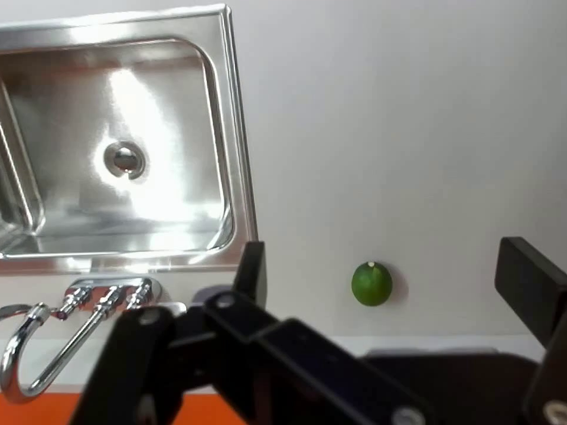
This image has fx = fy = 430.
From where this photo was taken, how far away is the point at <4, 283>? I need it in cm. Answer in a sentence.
Looking through the camera, the point at <4, 283> is about 72.8 centimetres away.

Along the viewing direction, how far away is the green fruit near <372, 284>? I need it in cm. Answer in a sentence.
From the lens, the green fruit near <372, 284> is about 60.7 centimetres away.

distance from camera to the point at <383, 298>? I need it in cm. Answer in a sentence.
The point at <383, 298> is at a depth of 61.5 centimetres.

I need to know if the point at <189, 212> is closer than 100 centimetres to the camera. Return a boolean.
true

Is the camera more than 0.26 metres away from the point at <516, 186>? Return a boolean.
true

